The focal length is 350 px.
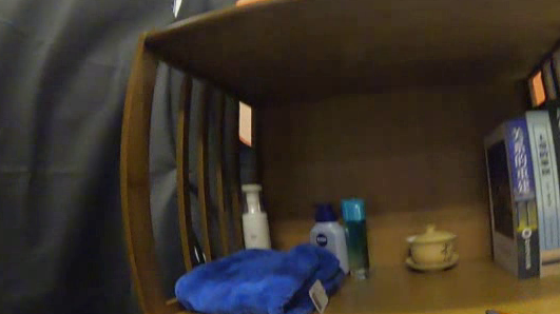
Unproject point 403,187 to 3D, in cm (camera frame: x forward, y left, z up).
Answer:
(61.1, -22.8, -6.4)

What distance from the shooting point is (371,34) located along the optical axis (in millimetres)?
427

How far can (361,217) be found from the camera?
544 millimetres

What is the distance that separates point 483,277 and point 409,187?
251mm

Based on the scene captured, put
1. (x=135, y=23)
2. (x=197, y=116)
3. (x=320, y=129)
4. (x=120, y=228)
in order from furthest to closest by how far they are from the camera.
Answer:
(x=135, y=23), (x=120, y=228), (x=320, y=129), (x=197, y=116)

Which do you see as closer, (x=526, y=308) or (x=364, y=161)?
(x=526, y=308)

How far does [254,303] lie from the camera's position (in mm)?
335

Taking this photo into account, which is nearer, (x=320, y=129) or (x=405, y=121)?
(x=405, y=121)

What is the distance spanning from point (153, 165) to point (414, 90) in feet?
3.121

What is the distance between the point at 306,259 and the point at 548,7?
1.563 ft

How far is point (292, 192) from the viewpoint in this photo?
69.4 centimetres

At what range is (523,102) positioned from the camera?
54.2 cm

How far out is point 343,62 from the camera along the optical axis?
52.6 centimetres

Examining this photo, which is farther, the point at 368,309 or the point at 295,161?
the point at 295,161

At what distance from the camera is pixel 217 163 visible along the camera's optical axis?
1.879 feet

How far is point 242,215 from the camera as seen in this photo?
611 mm

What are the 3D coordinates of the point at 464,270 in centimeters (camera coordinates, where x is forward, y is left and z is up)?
(46.2, -28.3, -20.9)

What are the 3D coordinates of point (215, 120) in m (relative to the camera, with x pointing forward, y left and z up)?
(0.585, 0.113, 0.070)

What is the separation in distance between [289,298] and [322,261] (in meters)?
0.106

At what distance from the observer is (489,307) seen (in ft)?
0.947

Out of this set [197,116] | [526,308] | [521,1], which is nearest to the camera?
[526,308]

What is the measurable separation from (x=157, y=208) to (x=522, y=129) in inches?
44.59

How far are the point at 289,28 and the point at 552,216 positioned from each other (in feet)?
1.469
